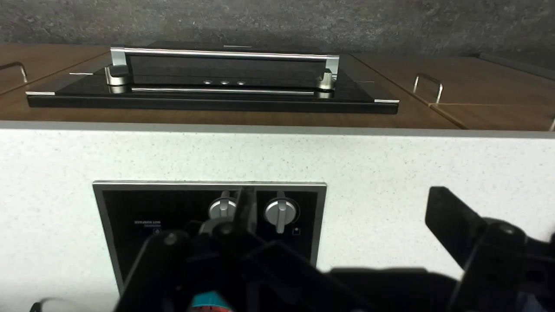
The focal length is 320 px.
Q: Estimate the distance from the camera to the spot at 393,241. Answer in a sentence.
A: I'd say 47.5 cm.
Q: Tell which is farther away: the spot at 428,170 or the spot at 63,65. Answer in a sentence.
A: The spot at 63,65 is further away.
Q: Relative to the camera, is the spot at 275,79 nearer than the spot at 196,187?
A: no
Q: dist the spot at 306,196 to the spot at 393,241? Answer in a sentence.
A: I'd say 16.1 cm.
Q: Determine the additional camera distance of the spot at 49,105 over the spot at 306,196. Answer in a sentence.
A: The spot at 49,105 is 7.8 cm farther back.
